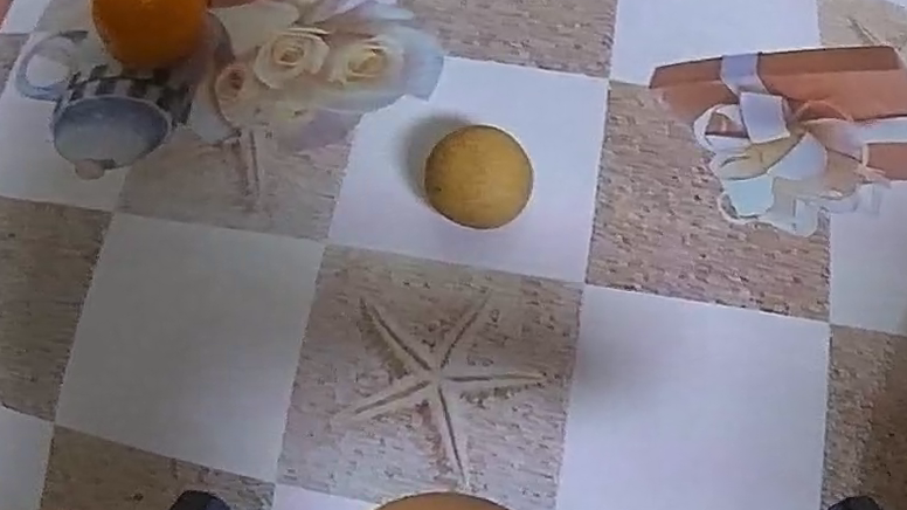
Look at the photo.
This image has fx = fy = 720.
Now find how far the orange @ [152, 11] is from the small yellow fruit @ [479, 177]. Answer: I get 4.1 in.
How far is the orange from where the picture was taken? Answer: It's 6.7 in away.
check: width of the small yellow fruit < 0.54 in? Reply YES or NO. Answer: NO
